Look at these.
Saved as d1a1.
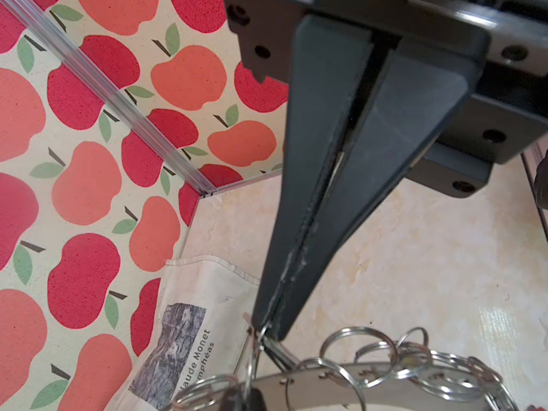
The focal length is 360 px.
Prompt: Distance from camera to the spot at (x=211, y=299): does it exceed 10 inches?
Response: yes

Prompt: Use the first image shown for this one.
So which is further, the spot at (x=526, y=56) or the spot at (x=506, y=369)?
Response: the spot at (x=506, y=369)

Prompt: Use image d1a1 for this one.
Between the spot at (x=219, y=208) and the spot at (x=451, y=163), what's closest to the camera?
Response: the spot at (x=451, y=163)

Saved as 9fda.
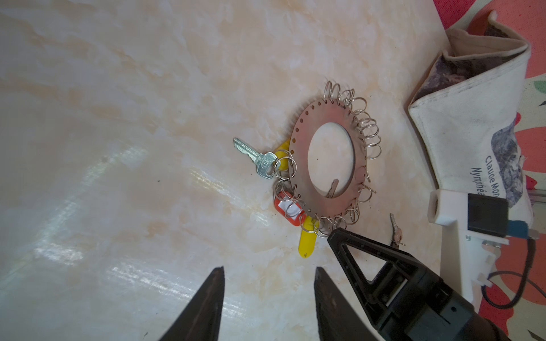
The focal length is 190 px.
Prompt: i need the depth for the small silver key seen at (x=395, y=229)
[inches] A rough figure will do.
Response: 12 inches

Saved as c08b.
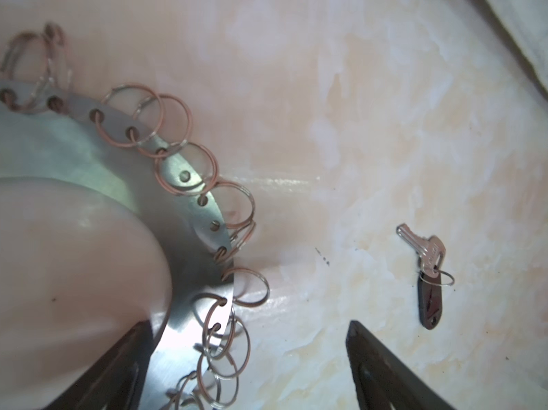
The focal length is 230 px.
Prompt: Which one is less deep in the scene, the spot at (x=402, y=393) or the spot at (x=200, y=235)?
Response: the spot at (x=402, y=393)

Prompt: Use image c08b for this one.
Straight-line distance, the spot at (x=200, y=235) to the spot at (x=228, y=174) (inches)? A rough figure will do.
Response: 1 inch

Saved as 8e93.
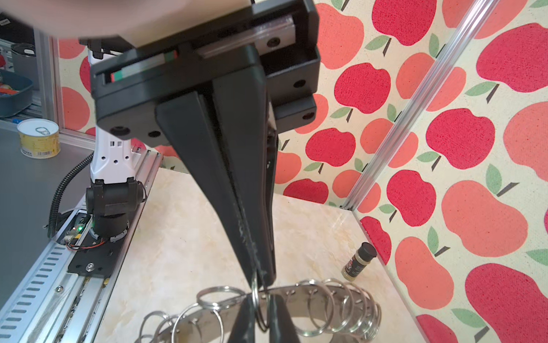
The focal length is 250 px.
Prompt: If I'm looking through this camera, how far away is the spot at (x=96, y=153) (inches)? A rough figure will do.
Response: 15 inches

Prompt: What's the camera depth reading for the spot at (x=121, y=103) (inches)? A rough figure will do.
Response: 4 inches

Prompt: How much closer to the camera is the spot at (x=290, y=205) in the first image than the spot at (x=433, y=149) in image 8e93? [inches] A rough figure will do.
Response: 26 inches

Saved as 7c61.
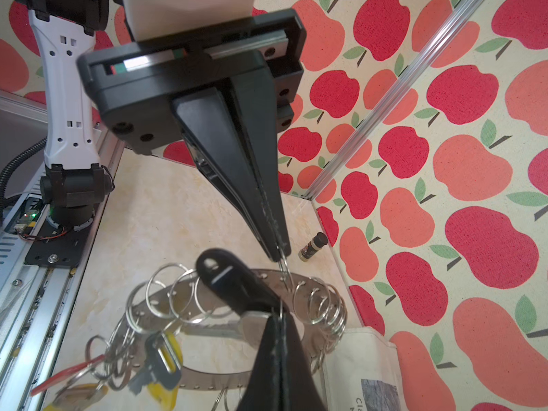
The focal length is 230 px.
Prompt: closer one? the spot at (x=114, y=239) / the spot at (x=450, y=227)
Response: the spot at (x=114, y=239)

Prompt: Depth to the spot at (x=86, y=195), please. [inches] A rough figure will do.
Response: 15 inches

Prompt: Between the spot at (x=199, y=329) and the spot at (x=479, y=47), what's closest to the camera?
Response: the spot at (x=199, y=329)

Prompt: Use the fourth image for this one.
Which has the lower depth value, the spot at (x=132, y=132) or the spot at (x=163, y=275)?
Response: the spot at (x=132, y=132)

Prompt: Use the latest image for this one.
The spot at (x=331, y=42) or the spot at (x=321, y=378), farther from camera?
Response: the spot at (x=331, y=42)

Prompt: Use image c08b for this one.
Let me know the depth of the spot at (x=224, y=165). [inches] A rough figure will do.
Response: 4 inches

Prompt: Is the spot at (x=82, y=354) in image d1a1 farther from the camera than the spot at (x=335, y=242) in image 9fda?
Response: yes

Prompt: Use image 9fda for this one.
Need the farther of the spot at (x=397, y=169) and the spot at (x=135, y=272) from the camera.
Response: the spot at (x=397, y=169)

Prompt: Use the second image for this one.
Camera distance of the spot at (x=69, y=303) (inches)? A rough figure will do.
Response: 5 inches

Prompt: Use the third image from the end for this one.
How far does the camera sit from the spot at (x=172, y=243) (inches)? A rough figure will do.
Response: 4 inches

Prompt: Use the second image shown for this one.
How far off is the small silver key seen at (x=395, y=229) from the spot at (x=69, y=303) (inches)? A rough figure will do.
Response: 16 inches

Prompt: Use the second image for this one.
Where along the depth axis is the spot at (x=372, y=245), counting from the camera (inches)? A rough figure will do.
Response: 7 inches

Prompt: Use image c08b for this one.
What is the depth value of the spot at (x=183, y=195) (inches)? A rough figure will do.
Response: 4 inches

